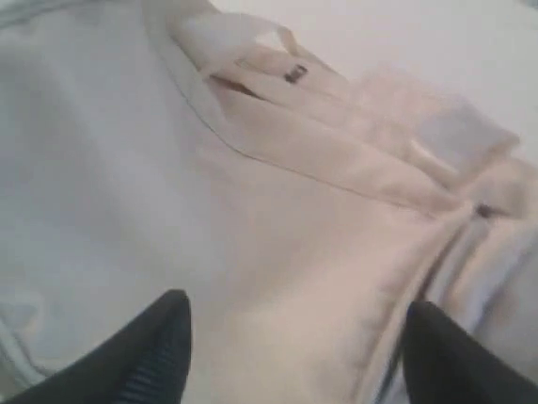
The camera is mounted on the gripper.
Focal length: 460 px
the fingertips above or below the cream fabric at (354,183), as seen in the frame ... below
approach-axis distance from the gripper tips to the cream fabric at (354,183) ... 23.5 cm
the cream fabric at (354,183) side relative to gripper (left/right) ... right
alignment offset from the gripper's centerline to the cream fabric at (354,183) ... right by 4.5 cm; down by 3.5 cm
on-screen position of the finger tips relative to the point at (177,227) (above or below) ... below
